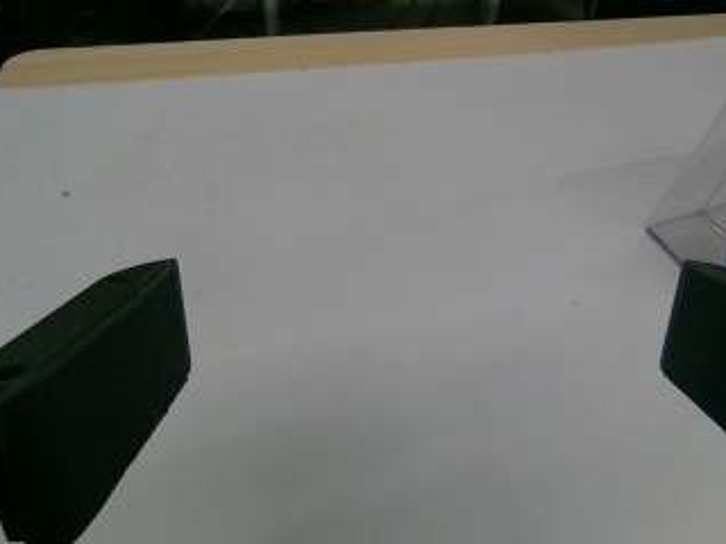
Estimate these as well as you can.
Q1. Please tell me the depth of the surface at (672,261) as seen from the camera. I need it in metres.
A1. Maybe 0.245 m.

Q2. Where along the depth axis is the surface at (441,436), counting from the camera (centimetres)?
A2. 18.0 cm from the camera.

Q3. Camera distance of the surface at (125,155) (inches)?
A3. 10.9 in or so.

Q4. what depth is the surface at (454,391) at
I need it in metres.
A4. It's roughly 0.192 m from the lens.

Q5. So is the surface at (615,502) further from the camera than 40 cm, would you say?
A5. no

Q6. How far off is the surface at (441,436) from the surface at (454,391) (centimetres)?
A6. ~2.0 cm

